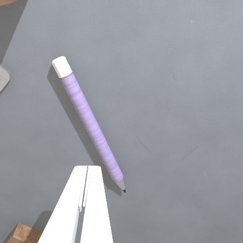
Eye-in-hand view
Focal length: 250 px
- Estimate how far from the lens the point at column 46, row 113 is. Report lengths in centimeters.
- 19.5 centimeters
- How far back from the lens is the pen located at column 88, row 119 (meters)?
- 0.187 meters
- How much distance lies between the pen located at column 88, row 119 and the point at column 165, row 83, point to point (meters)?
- 0.062 meters
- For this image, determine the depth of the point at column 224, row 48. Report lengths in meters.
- 0.174 meters
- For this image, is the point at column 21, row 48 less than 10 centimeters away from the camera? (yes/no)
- No
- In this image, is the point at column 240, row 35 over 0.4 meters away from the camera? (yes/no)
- No
